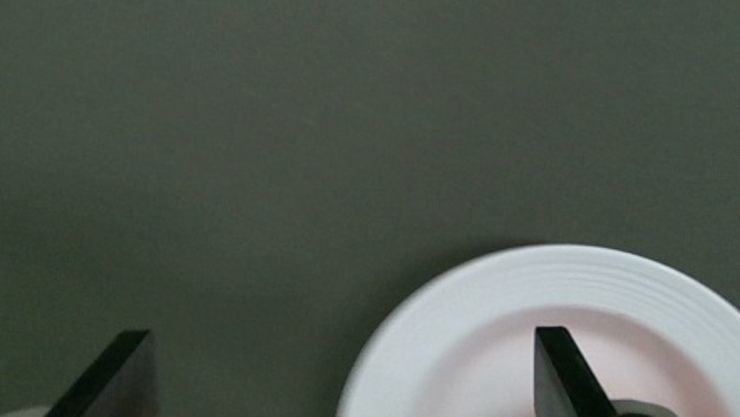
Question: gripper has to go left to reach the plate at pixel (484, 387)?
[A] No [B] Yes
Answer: A

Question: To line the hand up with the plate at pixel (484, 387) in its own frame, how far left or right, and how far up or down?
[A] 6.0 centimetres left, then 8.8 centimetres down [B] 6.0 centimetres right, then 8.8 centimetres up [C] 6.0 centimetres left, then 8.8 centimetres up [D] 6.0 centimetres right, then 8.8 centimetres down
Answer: D

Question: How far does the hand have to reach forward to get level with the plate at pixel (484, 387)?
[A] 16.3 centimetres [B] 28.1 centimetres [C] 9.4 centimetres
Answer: A

